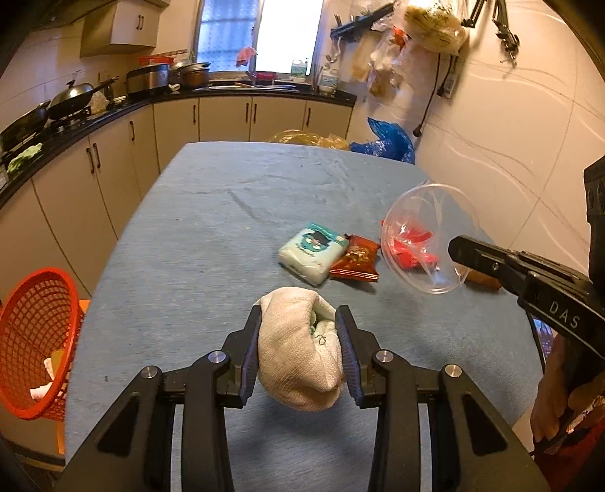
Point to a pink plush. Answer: not in the image
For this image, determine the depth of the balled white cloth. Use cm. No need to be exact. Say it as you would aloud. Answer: nine centimetres
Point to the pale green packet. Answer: [312, 252]
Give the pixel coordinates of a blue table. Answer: [211, 235]
